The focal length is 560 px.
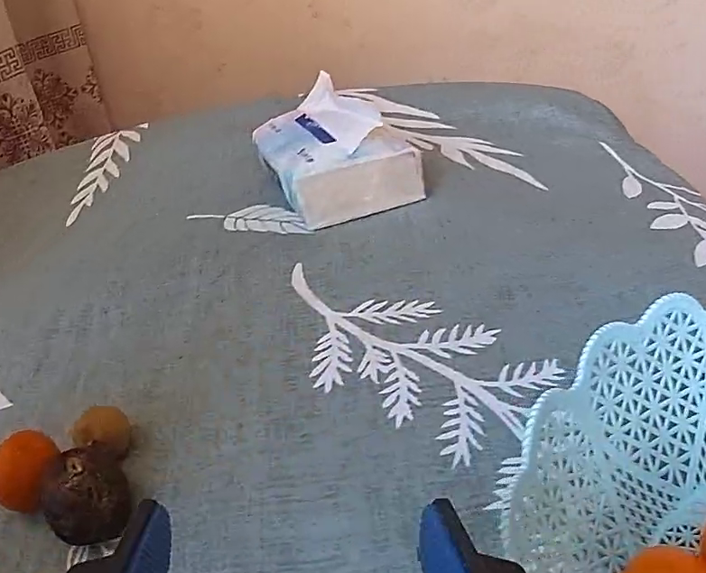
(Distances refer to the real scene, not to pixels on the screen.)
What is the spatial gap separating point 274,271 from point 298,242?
3.3 cm

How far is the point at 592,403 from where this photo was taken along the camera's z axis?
183 millimetres

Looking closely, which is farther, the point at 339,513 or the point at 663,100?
the point at 663,100

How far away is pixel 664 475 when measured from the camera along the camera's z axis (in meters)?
0.19

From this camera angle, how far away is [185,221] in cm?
41.4

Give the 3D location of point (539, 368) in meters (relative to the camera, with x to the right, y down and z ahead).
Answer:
(0.090, 0.037, 0.255)

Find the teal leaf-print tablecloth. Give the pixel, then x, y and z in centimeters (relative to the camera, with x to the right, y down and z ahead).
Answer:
[252, 342], at (-5.4, 2.9, 29.2)

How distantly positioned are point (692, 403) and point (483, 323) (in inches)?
4.66

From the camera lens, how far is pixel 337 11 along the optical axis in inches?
40.78

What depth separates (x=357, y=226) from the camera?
0.37 meters

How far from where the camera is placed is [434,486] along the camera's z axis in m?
0.21

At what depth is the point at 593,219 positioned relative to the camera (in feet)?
1.17

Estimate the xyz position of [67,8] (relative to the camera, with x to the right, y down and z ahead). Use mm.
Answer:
(-556, -600, 934)

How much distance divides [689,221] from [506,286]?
0.542 ft

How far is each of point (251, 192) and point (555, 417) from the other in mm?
333

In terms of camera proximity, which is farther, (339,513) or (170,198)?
(170,198)

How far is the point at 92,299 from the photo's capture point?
13.59 inches

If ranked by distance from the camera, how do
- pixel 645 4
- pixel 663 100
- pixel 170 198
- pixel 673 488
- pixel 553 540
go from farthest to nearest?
pixel 663 100
pixel 645 4
pixel 170 198
pixel 673 488
pixel 553 540
